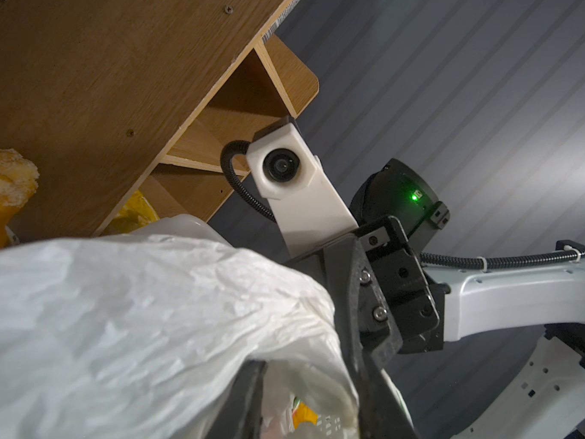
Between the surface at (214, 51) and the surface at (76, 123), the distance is 16.4 centimeters.
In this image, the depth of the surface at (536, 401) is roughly 31.4 centimeters.
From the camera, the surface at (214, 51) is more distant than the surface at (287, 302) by 18.8 centimeters.
